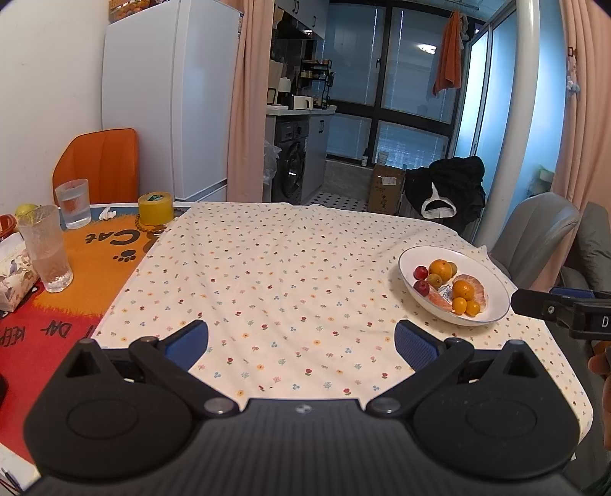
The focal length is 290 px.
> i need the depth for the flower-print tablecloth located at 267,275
17 inches
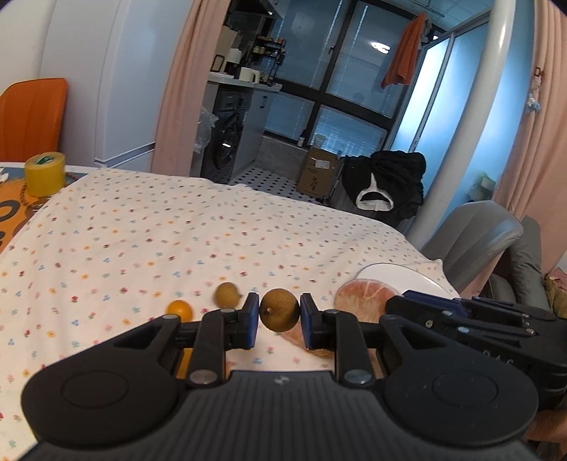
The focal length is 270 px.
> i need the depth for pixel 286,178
110 inches
